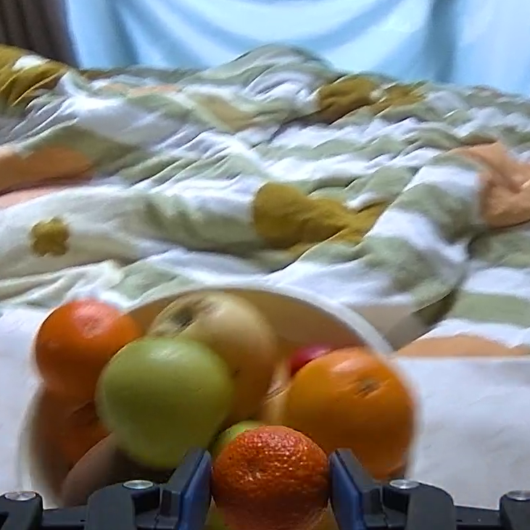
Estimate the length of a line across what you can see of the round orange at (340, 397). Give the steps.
Actual span: about 5.5 cm
Opposite edges: (296, 375), (412, 434)
Span in pixels = sqrt((412 - 296)^2 + (434 - 375)^2) = 130 px
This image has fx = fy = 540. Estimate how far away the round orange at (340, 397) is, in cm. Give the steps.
Distance = focal length * actual span / span in pixels = 540 * 5.5 / 130 = 22.8 cm
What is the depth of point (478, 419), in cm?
28.1
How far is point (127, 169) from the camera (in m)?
0.858
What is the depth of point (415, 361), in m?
0.341
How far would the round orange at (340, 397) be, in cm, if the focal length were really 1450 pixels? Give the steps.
Distance = focal length * actual span / span in pixels = 1450 * 5.5 / 130 = 61.3 cm
